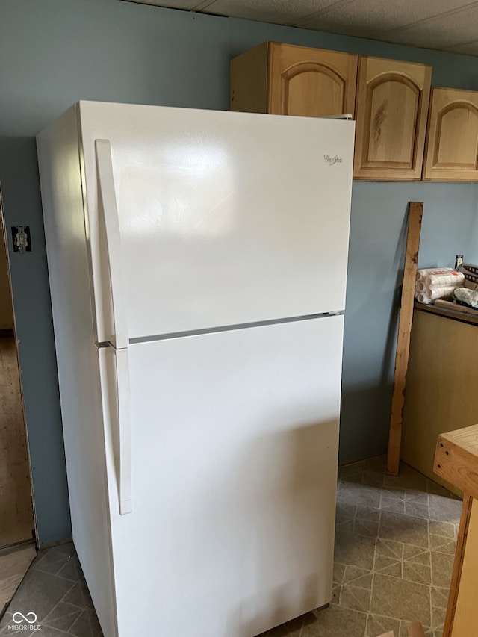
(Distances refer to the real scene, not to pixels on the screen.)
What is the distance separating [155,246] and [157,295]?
130mm

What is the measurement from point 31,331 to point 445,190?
2.31 metres

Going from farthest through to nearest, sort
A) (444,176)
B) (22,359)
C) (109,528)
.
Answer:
(444,176)
(22,359)
(109,528)

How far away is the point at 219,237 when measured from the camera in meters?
1.35

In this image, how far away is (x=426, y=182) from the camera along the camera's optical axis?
8.84 feet

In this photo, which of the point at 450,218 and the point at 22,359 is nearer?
the point at 22,359

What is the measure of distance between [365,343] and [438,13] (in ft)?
5.25

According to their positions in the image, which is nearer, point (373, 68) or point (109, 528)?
point (109, 528)

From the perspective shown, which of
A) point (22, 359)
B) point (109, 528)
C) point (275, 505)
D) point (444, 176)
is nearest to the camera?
point (109, 528)

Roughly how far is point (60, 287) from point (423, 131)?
1.81m

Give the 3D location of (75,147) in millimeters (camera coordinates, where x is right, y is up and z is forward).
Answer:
(-412, 432, 1229)

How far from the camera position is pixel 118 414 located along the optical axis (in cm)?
129

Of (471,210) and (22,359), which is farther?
(471,210)

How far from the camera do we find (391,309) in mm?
2789

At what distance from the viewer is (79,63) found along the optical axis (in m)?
1.81

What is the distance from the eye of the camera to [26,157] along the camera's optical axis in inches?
71.7

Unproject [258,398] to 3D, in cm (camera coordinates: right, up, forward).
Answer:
(6, -25, 152)

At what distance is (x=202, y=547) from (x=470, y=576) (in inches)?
30.1

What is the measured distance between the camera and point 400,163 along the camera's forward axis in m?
2.33

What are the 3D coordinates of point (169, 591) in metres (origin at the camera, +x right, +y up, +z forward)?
(-0.22, -0.85, 1.50)

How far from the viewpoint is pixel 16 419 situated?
3.38 metres

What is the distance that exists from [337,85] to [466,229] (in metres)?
1.37

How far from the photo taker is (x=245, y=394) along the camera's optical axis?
149cm
